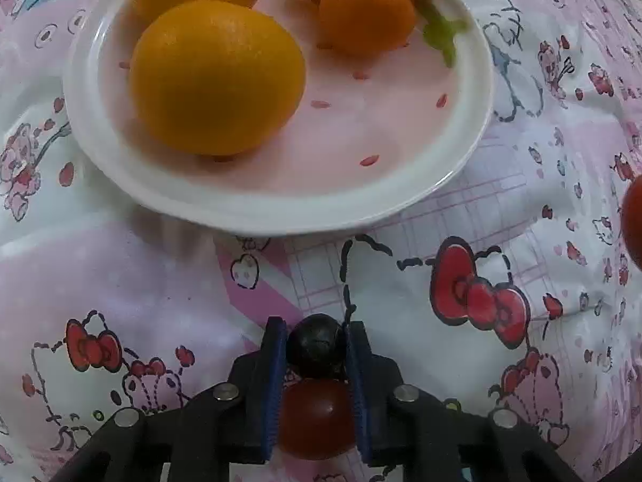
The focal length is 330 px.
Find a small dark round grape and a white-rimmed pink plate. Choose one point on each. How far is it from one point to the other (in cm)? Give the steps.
Small dark round grape: at (315, 346), depth: about 10.9 cm
White-rimmed pink plate: at (419, 183), depth: about 11.1 cm
Offset in the image plane: about 6.7 cm
Depth offset = 11.1 - 10.9 = 0.2 cm
Straight-line distance = sqrt(offset in the image plane^2 + depth offset^2) = sqrt(6.7^2 + 0.2^2) = 6.7 cm
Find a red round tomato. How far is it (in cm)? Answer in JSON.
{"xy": [312, 420], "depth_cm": 9.9}
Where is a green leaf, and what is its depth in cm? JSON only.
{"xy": [440, 33], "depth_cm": 13.6}
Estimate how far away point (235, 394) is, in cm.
7.5
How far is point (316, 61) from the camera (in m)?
0.138
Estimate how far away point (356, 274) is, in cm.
12.9
